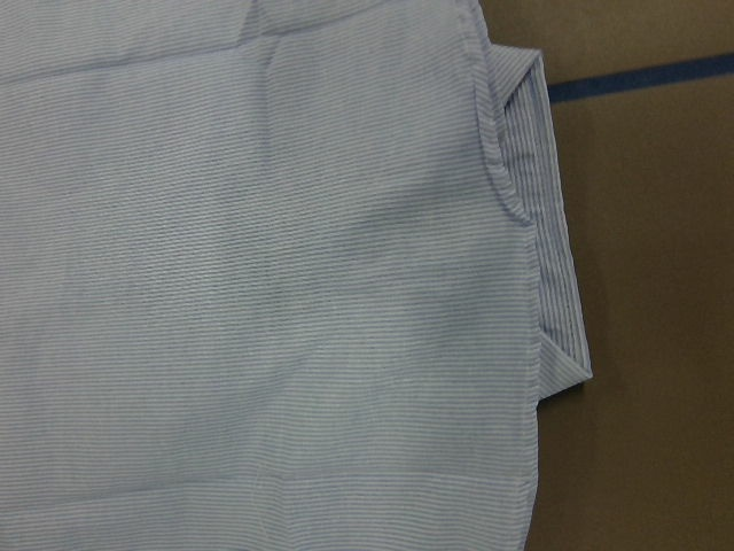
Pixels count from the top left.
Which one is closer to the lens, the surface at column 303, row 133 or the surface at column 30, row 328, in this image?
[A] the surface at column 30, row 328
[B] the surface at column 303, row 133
[B] the surface at column 303, row 133
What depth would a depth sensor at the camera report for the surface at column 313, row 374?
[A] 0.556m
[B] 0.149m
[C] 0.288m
[C] 0.288m
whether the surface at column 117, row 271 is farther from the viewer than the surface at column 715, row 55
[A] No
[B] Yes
[B] Yes
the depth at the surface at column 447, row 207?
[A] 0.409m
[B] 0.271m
[B] 0.271m
